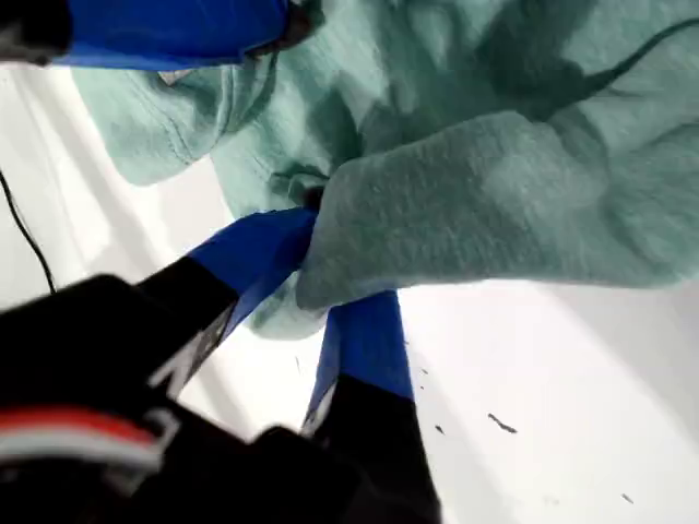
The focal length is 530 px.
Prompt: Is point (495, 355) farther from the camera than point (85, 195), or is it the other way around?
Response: point (85, 195)

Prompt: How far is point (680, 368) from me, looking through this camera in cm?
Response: 17.2

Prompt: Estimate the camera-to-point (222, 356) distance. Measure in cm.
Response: 34.2

